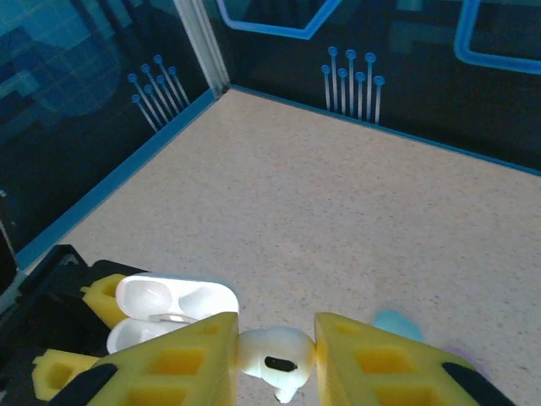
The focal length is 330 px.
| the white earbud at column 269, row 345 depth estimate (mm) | 86 |
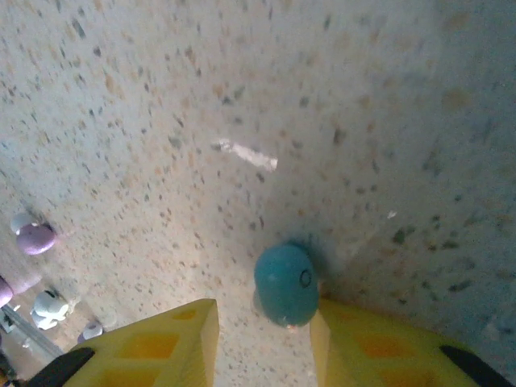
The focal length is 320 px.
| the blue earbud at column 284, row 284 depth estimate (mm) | 76 |
